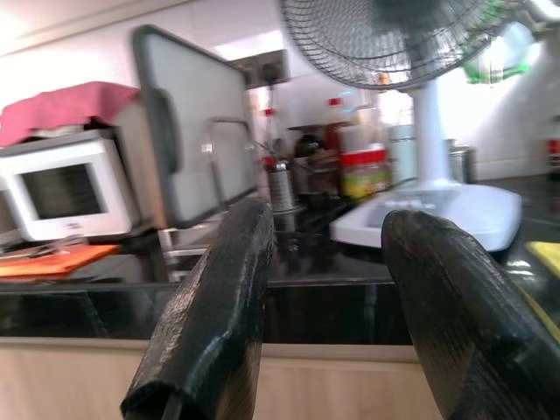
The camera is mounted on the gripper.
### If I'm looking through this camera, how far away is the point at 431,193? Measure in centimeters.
about 56.9 cm

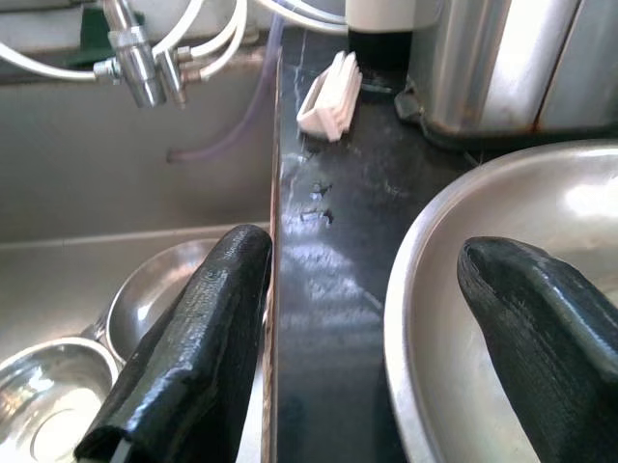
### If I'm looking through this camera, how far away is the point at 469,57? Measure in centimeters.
about 19.9 cm

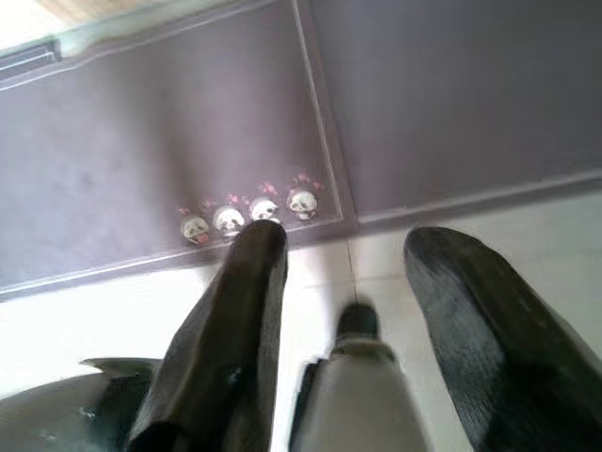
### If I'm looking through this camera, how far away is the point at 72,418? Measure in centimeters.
about 26.0 cm

